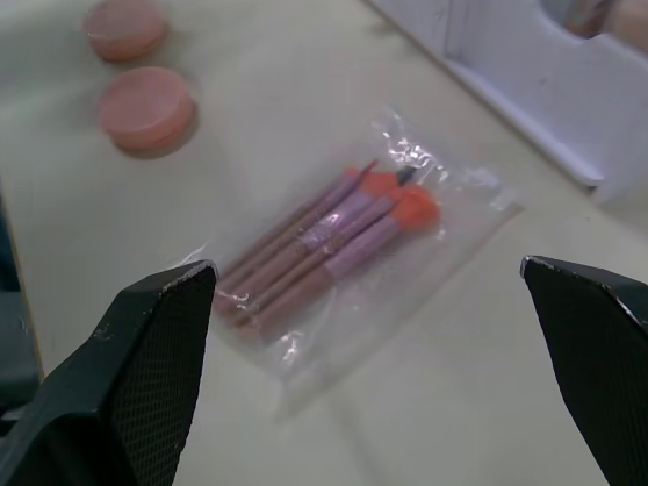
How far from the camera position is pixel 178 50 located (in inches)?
11.85

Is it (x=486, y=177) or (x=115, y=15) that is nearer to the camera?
(x=486, y=177)

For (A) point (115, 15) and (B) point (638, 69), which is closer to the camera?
(B) point (638, 69)

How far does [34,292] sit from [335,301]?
5.73 inches

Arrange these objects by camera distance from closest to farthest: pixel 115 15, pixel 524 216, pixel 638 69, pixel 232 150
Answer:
pixel 638 69 < pixel 524 216 < pixel 232 150 < pixel 115 15

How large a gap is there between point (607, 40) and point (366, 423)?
0.173 metres

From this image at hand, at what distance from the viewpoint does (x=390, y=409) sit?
0.570ft

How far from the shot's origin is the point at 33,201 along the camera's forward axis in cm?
24.8

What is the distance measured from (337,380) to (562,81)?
0.161 m

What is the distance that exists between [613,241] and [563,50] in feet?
0.282

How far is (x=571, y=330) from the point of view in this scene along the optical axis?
0.083 meters

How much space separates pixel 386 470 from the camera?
0.163 m

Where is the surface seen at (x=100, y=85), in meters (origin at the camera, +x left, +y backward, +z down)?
(0.143, -0.291, -0.101)

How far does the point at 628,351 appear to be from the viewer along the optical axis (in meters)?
0.067

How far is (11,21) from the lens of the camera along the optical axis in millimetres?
340

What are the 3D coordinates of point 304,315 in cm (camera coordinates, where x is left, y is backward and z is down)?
(0.8, -19.6, 3.1)

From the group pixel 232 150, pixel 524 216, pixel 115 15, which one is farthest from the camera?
pixel 115 15

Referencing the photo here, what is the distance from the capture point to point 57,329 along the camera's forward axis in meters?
0.208

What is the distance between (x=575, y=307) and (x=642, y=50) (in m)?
0.156

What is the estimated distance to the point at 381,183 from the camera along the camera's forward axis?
0.219 meters

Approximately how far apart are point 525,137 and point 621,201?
0.181 feet

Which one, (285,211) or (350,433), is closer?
(350,433)

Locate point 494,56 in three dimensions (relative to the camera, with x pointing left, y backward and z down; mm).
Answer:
(-87, -228, -95)
